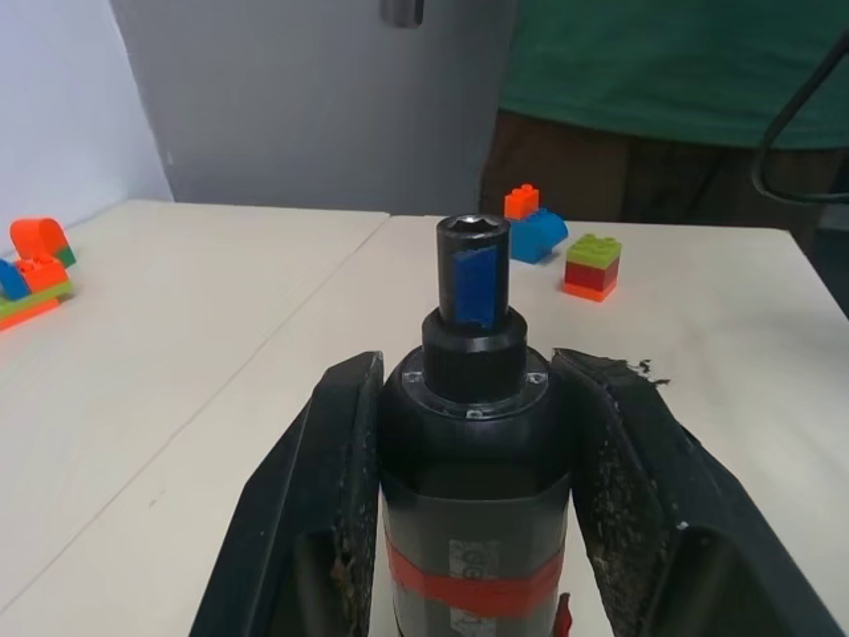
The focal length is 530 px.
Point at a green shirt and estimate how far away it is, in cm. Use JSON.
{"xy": [670, 68], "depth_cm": 49.2}
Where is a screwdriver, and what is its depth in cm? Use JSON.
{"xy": [474, 439], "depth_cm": 7.7}
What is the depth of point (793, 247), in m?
0.45
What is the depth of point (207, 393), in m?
0.34
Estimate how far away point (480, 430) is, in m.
0.08
